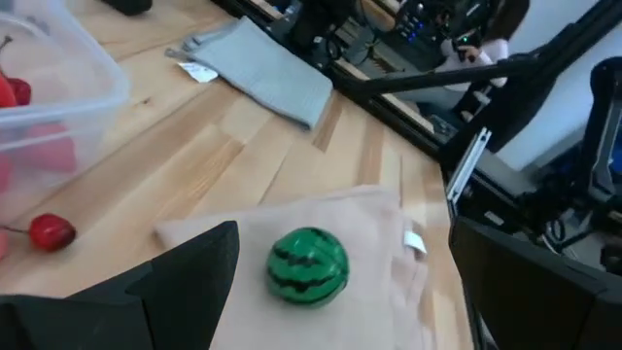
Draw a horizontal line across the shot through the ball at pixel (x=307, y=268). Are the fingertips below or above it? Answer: In the shot, the fingertips are above the ball at pixel (x=307, y=268).
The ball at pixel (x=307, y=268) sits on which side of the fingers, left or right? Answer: The side of the gripper that the ball at pixel (x=307, y=268) is on is the left.
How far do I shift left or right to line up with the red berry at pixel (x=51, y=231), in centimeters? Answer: To line the gripper up with the red berry at pixel (x=51, y=231), it needs to move 15.8 cm left.
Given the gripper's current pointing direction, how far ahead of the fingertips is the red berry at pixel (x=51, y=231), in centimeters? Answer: The remaining forward travel before the fingers are even with the red berry at pixel (x=51, y=231) is 5.6 cm.
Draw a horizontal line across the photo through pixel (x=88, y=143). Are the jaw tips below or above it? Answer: The jaw tips appear below pixel (x=88, y=143) in the photo.
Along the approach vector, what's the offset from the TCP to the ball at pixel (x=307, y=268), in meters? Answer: The along-axis distance from the fingertips to the ball at pixel (x=307, y=268) works out to 0.082 m.
